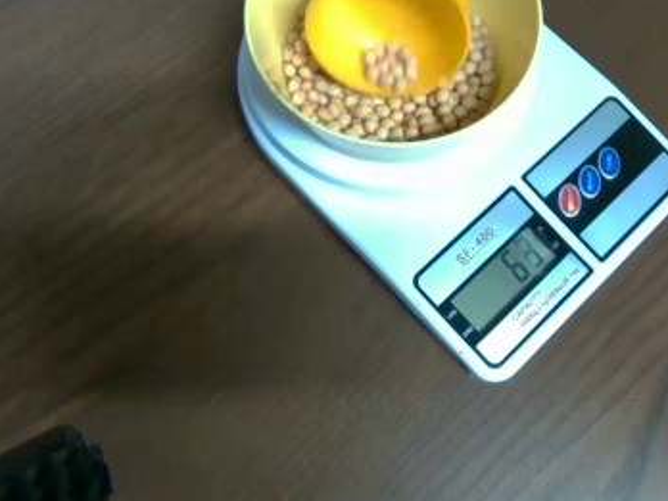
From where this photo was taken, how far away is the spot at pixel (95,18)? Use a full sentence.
The photo places the spot at pixel (95,18) at a depth of 35.2 cm.
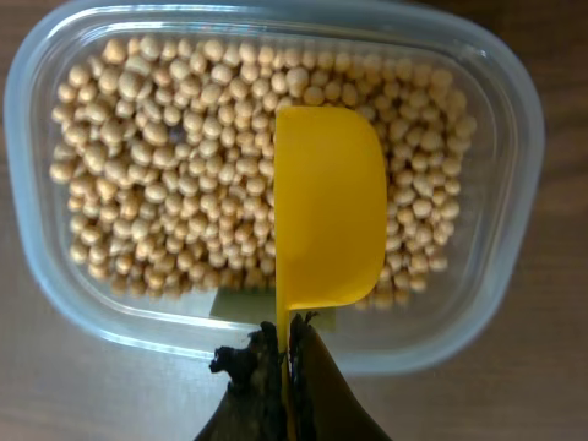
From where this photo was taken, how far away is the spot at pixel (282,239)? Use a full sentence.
The photo places the spot at pixel (282,239) at a depth of 9.9 cm.
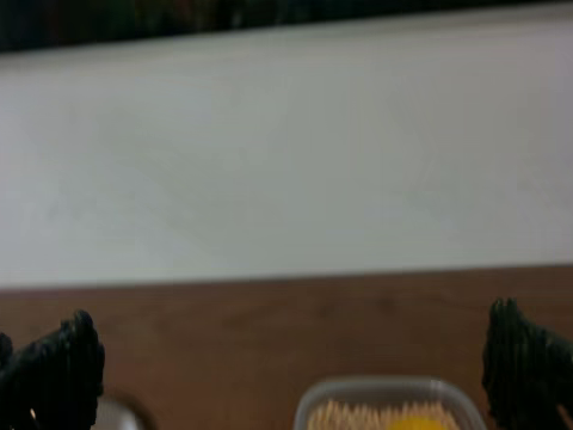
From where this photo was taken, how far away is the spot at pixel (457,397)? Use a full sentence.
The photo places the spot at pixel (457,397) at a depth of 35.5 cm.
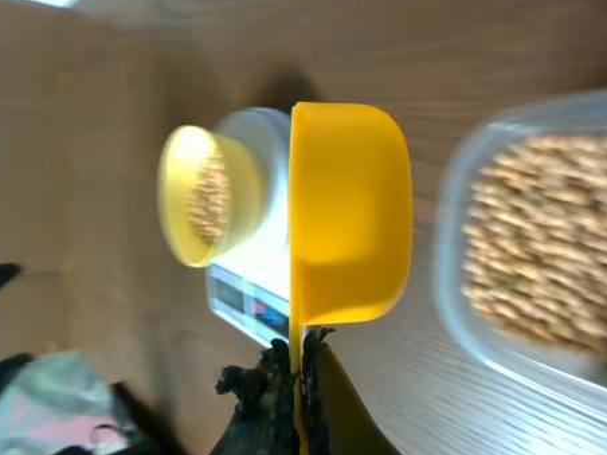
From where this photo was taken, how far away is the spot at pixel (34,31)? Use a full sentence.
The photo places the spot at pixel (34,31) at a depth of 90.7 cm.
